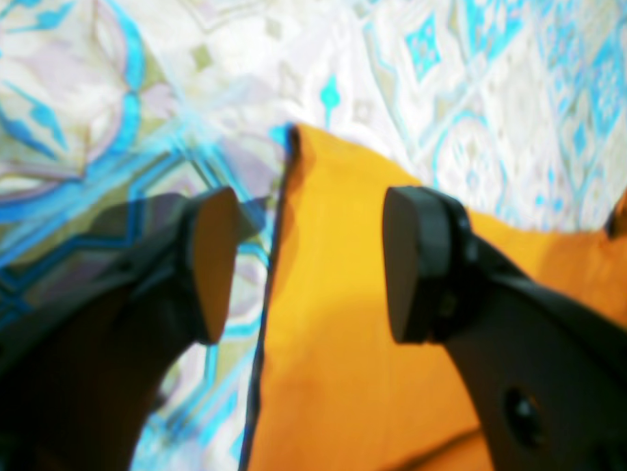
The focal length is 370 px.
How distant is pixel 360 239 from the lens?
184 mm

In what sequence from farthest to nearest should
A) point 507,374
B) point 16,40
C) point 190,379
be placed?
1. point 190,379
2. point 16,40
3. point 507,374

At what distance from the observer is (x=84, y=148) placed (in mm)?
122

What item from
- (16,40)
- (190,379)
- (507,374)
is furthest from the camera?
(190,379)

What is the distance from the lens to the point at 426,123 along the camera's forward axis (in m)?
0.209

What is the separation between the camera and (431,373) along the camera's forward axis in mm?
215

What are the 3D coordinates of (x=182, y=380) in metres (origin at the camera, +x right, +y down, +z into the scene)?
(-0.050, 0.056, 0.144)

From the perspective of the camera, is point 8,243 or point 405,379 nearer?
point 8,243

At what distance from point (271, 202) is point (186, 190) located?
0.035 m

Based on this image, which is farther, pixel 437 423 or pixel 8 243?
pixel 437 423

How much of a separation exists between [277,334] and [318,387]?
3.7 centimetres

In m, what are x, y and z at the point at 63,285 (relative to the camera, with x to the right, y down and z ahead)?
(-0.080, 0.016, 0.120)

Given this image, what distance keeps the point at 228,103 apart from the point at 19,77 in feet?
0.215

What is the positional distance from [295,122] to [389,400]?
152mm

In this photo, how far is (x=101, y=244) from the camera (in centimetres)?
12.6

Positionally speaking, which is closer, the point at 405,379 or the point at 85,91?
the point at 85,91

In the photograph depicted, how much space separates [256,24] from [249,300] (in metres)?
0.114

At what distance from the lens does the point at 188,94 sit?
0.460 ft

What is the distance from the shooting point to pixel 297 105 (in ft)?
0.539

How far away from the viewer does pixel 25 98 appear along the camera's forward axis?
0.113m

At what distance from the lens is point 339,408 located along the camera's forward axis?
0.184 m

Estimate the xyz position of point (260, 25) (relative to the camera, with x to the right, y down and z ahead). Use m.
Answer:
(-0.022, -0.087, 0.155)

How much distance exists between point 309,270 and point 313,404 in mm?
64
